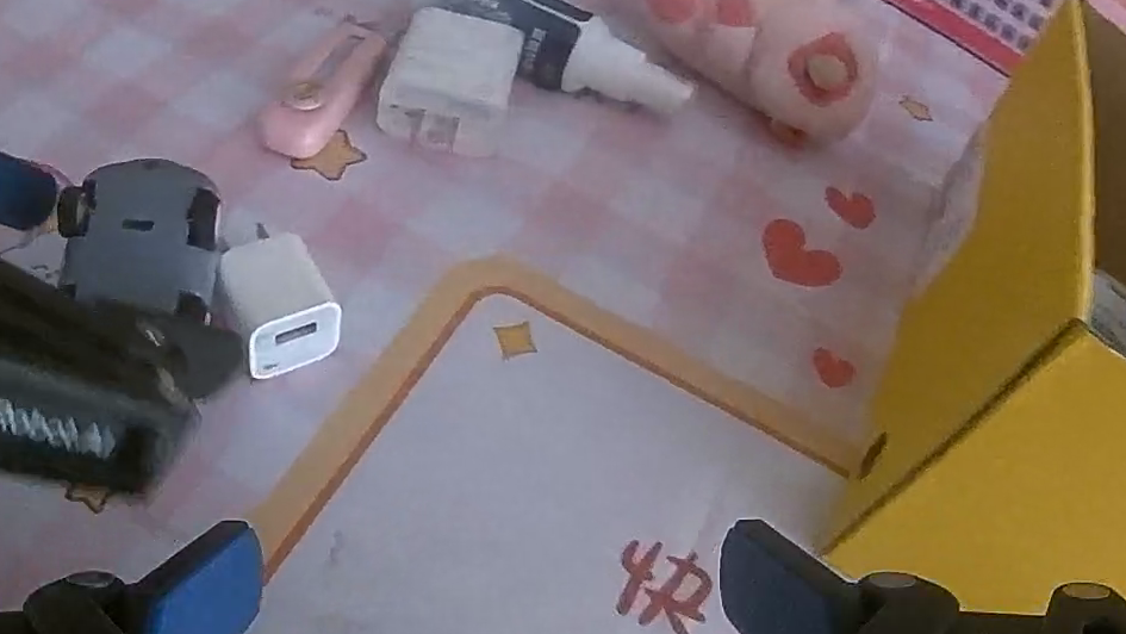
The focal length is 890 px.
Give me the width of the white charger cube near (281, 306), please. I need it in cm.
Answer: 2.7 cm
